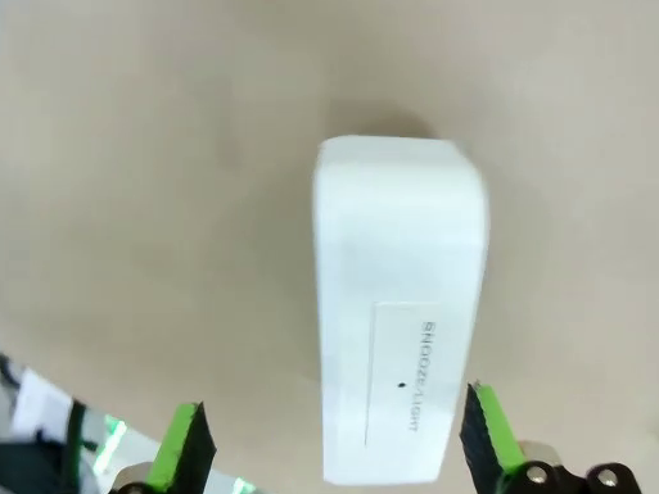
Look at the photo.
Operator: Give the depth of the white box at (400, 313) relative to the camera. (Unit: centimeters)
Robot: Estimated at 13.5 centimeters.
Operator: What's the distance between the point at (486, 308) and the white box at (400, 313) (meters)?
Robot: roughly 0.097 meters
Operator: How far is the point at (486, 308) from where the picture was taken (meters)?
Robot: That's 0.215 meters.
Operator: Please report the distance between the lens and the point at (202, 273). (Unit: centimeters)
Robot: Maybe 22.0 centimeters.
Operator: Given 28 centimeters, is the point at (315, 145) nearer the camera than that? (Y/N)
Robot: Y
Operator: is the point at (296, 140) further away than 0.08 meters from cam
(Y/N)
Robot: Y
